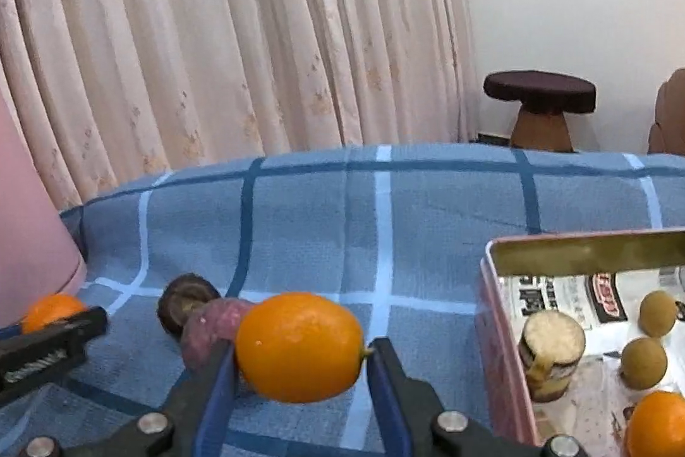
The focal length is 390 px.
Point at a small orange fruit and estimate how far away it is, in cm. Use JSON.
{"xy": [298, 345], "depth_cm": 10.2}
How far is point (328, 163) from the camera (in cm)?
28.7
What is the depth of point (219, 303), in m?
0.19
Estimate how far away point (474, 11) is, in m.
1.89
